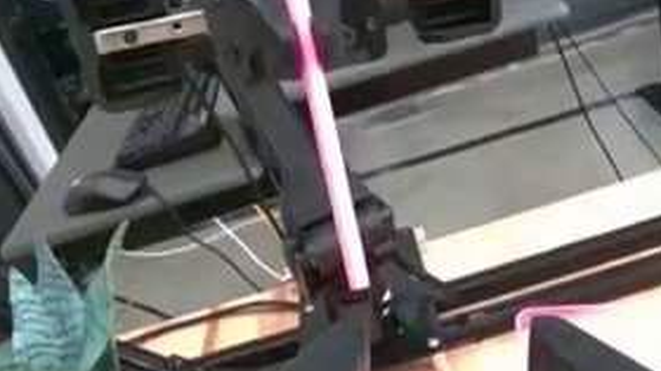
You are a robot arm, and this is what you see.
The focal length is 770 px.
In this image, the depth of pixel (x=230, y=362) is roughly 0.70 metres.
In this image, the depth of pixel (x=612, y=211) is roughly 0.74 metres.
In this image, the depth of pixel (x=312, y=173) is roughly 0.62 metres.
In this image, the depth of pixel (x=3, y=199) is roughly 3.22 metres.
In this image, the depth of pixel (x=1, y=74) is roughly 3.41 metres.
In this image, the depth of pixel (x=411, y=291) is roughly 0.65 metres.
